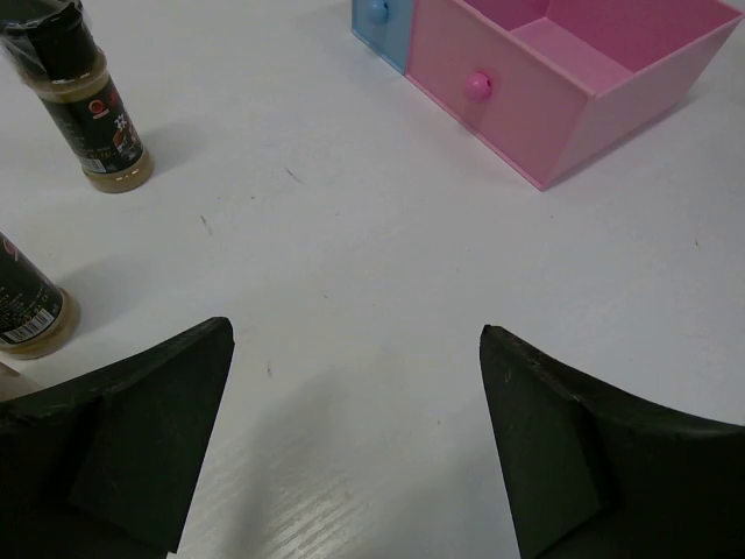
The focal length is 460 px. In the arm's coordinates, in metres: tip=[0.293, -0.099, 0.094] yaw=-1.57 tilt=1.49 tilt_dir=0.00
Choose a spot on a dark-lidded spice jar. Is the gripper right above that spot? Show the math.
Dark-lidded spice jar: at (44, 34)
Spot straight below the gripper: (351, 417)
Gap right in the picture ≈ -0.143 m
Gap up in the picture ≈ 0.134 m
Picture right, in the arm's axes = (cos(yaw), sin(yaw)) = (cos(-1.57), sin(-1.57)) = (0.001, -1.000)
Picture up, in the arm's axes = (-sin(yaw), cos(yaw)) = (1.000, 0.001)
Move = gap right × picture right + gap up × picture up = -0.143 × (0.001, -1.000) + 0.134 × (1.000, 0.001) = (0.134, 0.143) m
New position = tip + move = (0.293, -0.099) + (0.134, 0.143) = (0.427, 0.044) m
Distance to move = √(0.134² + 0.143²) = 0.196 m
Lined up (within 0.02 m)? 0.196 ≥ 0.02, so no
